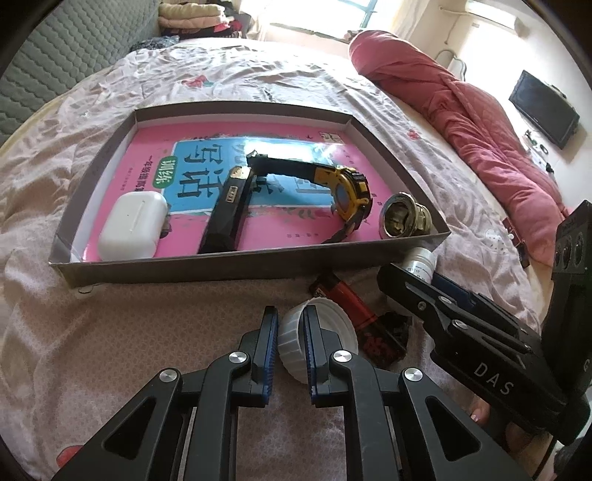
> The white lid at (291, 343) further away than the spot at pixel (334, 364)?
yes
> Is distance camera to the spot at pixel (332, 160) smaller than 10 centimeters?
no
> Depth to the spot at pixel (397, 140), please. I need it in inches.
13.8 inches
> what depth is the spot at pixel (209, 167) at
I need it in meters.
0.190 meters
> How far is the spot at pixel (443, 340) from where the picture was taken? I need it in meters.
0.082 meters
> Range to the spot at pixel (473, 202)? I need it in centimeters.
30.6 centimeters
